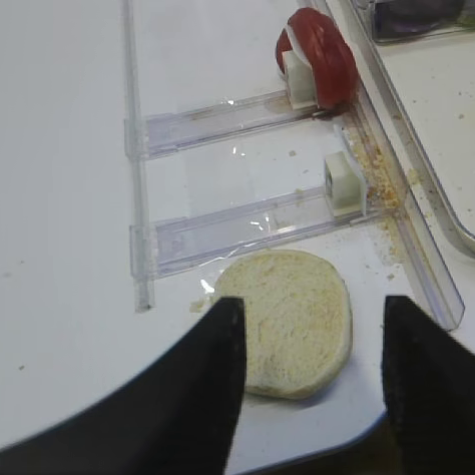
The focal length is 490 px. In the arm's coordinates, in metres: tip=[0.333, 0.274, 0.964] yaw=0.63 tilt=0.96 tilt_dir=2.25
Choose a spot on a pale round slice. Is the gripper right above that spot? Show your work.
Pale round slice: pixel (293, 291)
Going straight down, the gripper lands at: (331, 441)
Offset right in the picture: about -0.020 m
Offset up in the picture: about 0.078 m
Picture right, in the arm's axes = (cos(yaw), sin(yaw)) = (cos(0.63), sin(0.63)) = (0.808, 0.589)
Picture up, in the arm's axes = (-sin(yaw), cos(yaw)) = (-0.589, 0.808)
Move = offset right * picture right + offset up * picture up = -0.020 * (0.808, 0.589) + 0.078 * (-0.589, 0.808) = (-0.062, 0.051) m
Goal = tip + move = (0.333, 0.274) + (-0.062, 0.051) = (0.271, 0.325) m
Length of the move = sqrt((-0.062)^2 + 0.051^2) = 0.080 m
Lined up (within 0.02 m)? 0.080 >= 0.02, so no
